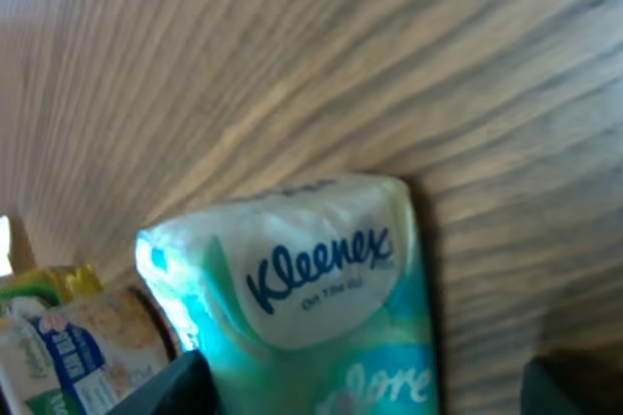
What tool-frame translation puts the tip on the teal packet at (284, 271)?
A) 1.7 centimeters left; 2.1 centimeters down; 0.5 centimeters forward B) 1.7 centimeters left; 2.1 centimeters up; 0.5 centimeters forward
B) 1.7 centimeters left; 2.1 centimeters up; 0.5 centimeters forward
